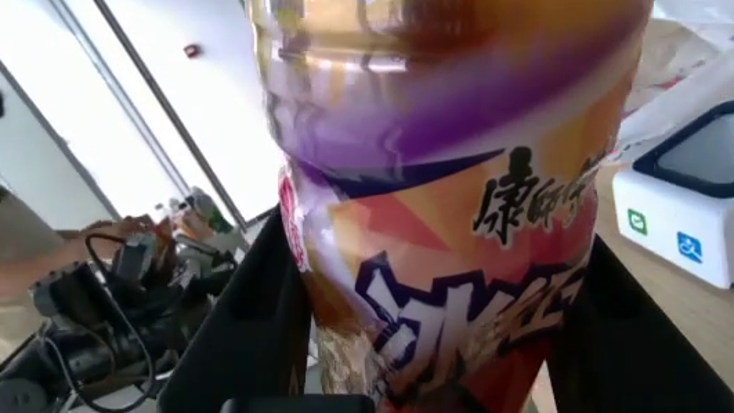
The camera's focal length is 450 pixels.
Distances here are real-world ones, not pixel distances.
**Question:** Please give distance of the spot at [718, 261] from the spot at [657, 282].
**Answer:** 4.6 cm

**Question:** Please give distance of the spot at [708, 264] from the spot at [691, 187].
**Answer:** 4.9 cm

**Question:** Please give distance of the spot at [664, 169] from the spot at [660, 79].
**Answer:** 35.7 cm

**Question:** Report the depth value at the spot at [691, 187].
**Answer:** 26.3 cm

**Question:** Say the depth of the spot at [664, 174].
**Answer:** 28.6 cm

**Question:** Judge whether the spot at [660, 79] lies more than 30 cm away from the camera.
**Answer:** yes

